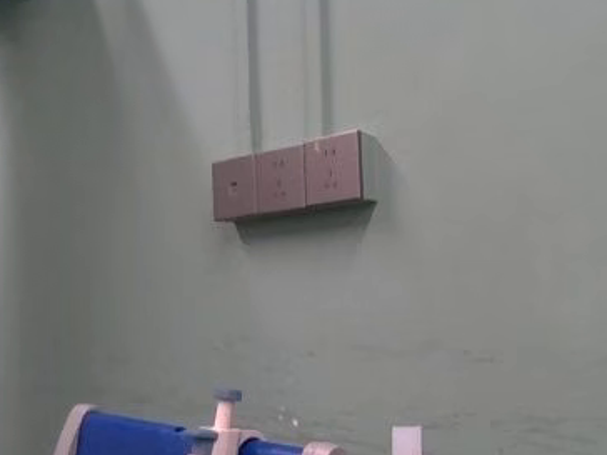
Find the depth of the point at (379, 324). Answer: 81.2 cm
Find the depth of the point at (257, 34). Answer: 98.4 cm
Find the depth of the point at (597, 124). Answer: 66.5 cm
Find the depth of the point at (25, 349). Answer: 133.6 cm
